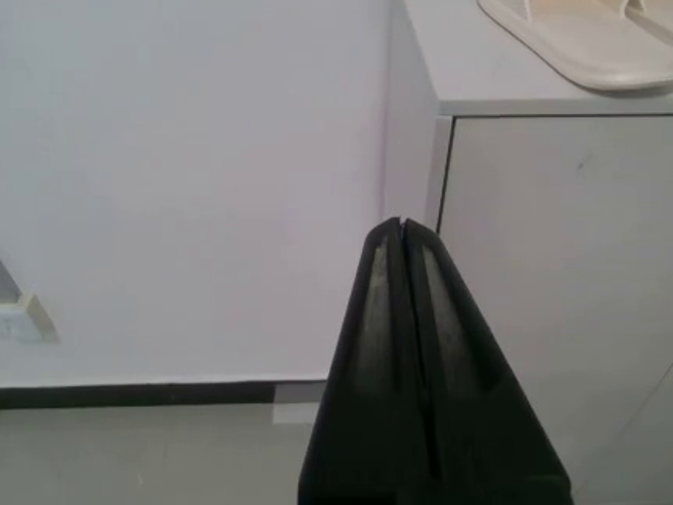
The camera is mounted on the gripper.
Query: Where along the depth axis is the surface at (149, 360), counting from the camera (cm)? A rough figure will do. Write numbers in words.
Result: seventy-seven centimetres
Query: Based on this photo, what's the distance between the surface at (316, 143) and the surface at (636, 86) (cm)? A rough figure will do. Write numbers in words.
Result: thirty-four centimetres
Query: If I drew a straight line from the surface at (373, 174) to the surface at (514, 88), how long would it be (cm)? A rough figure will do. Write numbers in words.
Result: thirty-one centimetres
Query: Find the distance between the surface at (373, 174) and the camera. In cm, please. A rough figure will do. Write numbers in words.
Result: fifty-six centimetres
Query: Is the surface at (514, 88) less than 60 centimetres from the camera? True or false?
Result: true
